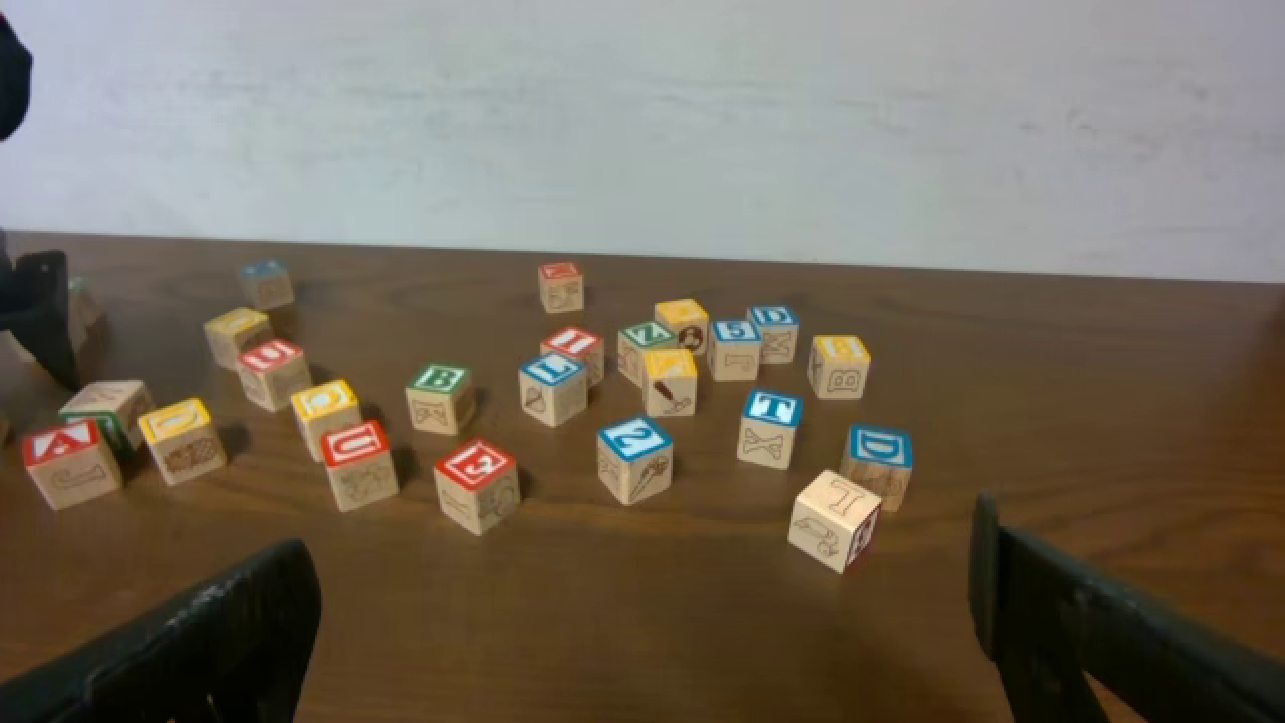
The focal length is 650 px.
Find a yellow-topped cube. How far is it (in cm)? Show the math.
Pixel: (671, 364)
Edge pixels: (669, 350), (669, 414)
Size in the image = 414 − 350 = 64 px
True size ≈ 4.0 cm
Depth = focal length × true size ÷ size in the image = 650 × 4.0 ÷ 64 = 40.6 cm
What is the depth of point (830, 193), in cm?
58.3
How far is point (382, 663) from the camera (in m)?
0.26
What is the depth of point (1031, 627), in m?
0.08
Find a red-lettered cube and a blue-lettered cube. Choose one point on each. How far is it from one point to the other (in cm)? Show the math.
Red-lettered cube: pixel (478, 495), depth ≈ 30.7 cm
Blue-lettered cube: pixel (635, 444), depth ≈ 33.3 cm
Difference across the image ≈ 7.6 cm
Depth difference = 33.3 − 30.7 = 2.6 cm
Straight-line distance = √(difference across the image² + depth difference²) = √(7.6² + 2.6²) = 8.0 cm
